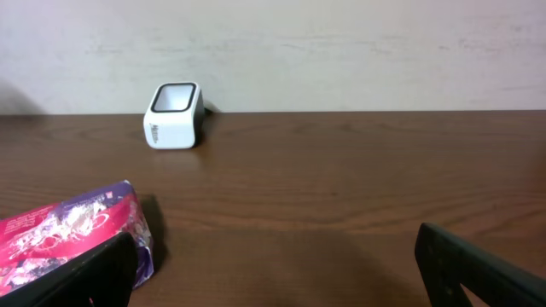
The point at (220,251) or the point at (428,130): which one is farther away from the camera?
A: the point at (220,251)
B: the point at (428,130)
B
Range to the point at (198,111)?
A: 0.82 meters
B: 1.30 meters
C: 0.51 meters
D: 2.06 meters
C
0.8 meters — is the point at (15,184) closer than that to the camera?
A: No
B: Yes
B
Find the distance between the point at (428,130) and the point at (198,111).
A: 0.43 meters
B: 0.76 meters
A
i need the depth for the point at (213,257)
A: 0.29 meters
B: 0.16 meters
A
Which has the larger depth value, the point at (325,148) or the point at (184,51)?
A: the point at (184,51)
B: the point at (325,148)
A
